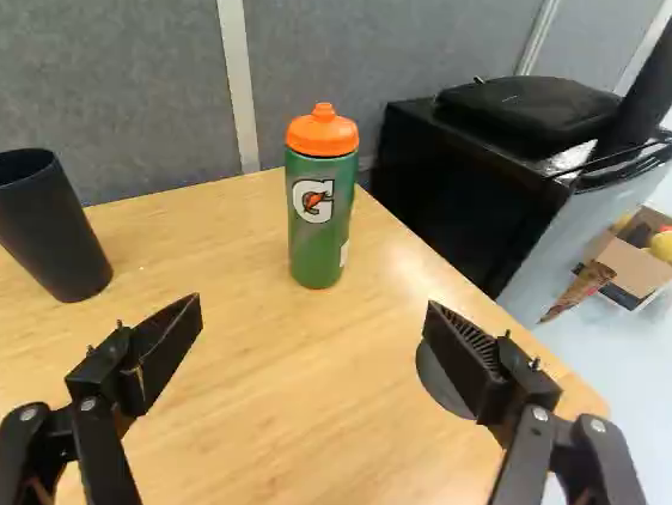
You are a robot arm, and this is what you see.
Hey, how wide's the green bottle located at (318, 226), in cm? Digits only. 7.1
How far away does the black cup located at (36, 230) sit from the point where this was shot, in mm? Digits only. 274
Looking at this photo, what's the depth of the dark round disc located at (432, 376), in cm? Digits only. 29.1
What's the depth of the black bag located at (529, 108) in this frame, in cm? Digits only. 52.4
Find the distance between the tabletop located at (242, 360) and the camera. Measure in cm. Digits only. 30.0
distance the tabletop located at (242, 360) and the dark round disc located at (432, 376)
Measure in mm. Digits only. 198
